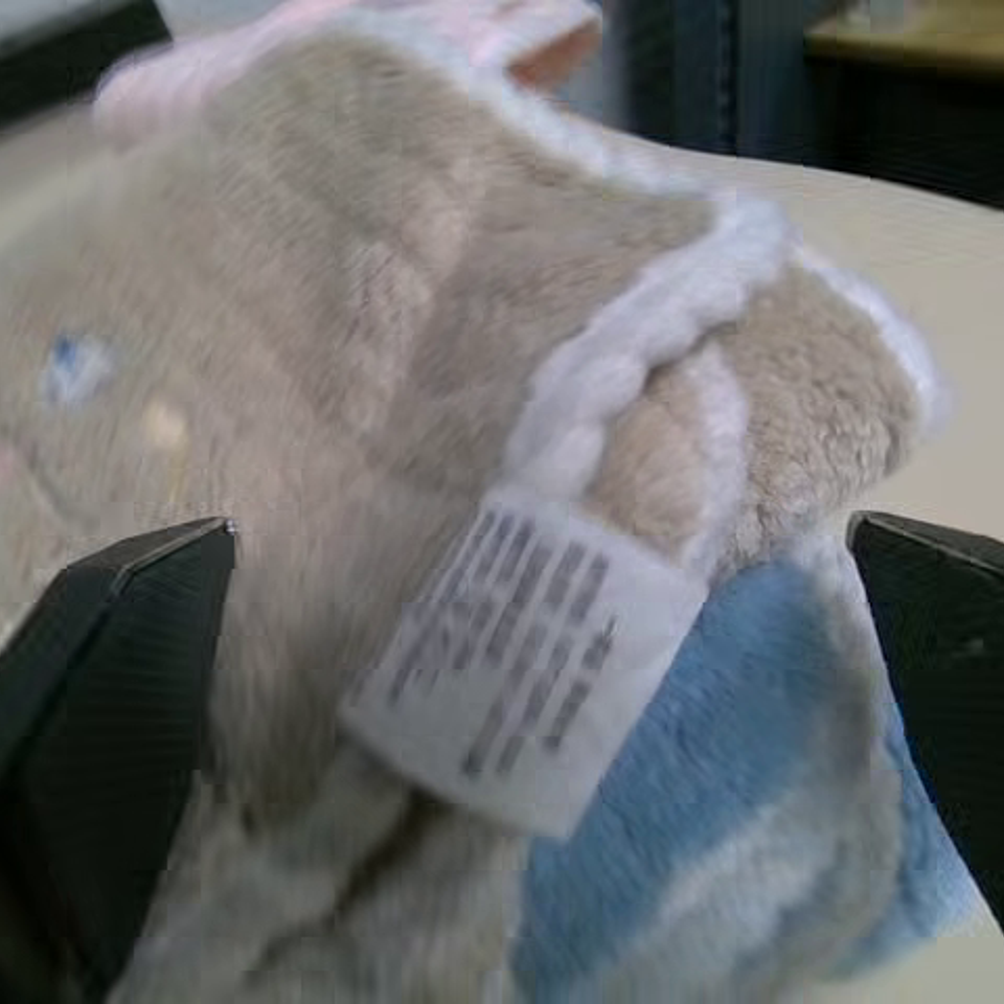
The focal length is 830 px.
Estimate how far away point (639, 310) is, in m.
0.099
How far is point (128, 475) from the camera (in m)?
0.110
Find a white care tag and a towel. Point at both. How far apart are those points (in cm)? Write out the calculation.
White care tag: pixel (503, 699), depth ≈ 7.4 cm
Towel: pixel (392, 293), depth ≈ 12.6 cm
Gap in the image plane ≈ 5.1 cm
Depth gap = 12.6 − 7.4 = 5.2 cm
Total distance = √(gap in the image plane² + depth gap²) = √(5.1² + 5.2²) = 7.3 cm
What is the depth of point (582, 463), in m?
0.089
